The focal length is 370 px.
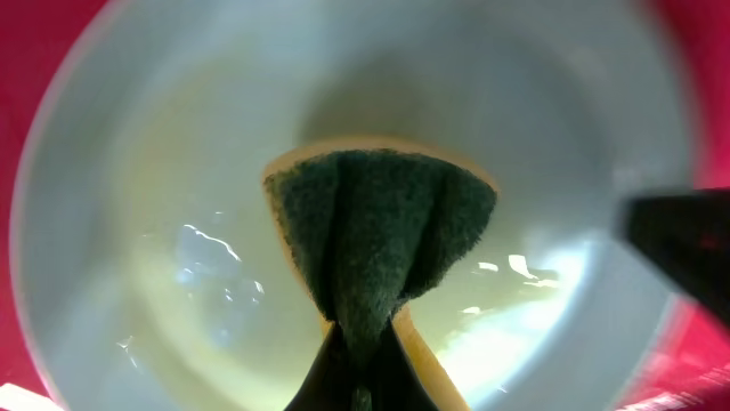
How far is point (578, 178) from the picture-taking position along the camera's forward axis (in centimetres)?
12.5

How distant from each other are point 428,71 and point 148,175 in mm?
87

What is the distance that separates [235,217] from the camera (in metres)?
0.112

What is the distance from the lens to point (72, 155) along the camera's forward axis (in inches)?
3.87

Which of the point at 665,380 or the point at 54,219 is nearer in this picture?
the point at 54,219

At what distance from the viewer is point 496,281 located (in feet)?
0.432

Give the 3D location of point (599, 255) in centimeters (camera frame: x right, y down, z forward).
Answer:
(8.4, 1.7, 13.3)

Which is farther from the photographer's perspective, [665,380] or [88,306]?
[665,380]

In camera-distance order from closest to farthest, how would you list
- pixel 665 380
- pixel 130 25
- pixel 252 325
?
1. pixel 130 25
2. pixel 252 325
3. pixel 665 380

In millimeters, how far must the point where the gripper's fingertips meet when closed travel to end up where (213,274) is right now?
53

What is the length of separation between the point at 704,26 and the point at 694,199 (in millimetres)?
61

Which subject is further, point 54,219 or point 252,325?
point 252,325

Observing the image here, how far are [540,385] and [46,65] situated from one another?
18.9 cm

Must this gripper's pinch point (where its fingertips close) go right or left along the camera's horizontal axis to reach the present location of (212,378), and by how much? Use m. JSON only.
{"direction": "left", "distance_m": 0.051}

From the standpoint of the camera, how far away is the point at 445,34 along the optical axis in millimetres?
104

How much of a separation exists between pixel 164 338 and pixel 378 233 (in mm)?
83

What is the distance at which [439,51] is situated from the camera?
10.6cm

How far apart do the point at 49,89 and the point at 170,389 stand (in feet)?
0.314

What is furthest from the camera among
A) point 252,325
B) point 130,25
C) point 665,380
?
point 665,380

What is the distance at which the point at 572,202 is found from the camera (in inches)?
5.00

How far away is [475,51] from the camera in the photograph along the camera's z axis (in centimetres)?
10.7

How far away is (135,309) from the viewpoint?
11.5 cm

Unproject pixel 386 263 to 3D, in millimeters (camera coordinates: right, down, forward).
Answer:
(4, 13, 86)

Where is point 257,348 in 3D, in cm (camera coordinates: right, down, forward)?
(-3.7, 4.7, 12.3)

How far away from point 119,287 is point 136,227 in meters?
0.019

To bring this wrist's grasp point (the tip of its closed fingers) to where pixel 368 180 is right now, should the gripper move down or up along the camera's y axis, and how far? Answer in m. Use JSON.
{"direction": "up", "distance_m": 0.040}

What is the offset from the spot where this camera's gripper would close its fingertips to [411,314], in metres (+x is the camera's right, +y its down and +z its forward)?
(0.016, 0.004, 0.034)
